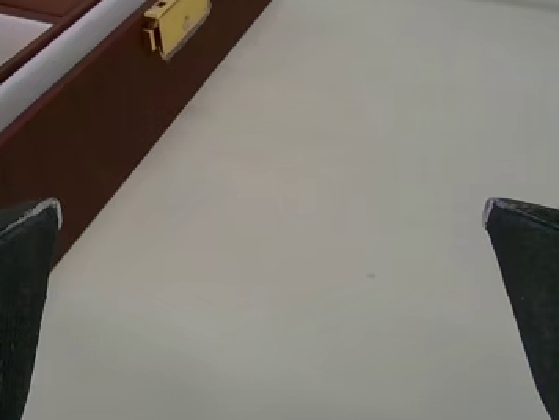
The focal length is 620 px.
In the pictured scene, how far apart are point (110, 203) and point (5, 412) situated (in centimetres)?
12.8

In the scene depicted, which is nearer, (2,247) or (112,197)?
(2,247)

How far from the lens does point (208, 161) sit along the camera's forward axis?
0.21 metres

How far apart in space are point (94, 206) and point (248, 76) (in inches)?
3.65

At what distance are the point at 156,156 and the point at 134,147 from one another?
1.4 centimetres

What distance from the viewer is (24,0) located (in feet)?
0.57

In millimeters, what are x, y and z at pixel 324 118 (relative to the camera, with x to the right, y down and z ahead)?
(16, -34, 231)

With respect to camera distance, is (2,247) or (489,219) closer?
(2,247)

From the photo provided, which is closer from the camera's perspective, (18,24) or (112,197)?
(18,24)

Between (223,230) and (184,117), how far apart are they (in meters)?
0.06

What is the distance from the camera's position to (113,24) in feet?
0.58

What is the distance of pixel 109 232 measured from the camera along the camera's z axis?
191 millimetres

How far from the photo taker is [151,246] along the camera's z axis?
0.19 meters

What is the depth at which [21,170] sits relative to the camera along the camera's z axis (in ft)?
0.49

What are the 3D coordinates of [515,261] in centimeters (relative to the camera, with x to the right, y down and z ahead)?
(3.5, 0.7, 9.6)

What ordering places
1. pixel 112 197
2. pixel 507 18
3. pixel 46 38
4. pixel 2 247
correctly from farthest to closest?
pixel 507 18 → pixel 112 197 → pixel 46 38 → pixel 2 247

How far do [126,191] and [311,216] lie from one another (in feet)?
0.20

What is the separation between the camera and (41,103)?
153 mm

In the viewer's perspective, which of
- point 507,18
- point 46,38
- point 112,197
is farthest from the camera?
point 507,18

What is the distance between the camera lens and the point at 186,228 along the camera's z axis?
19.2 cm

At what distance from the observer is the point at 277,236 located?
0.624ft

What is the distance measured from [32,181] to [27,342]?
8.2 centimetres

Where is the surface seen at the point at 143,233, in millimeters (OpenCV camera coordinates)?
(-42, 7, 191)
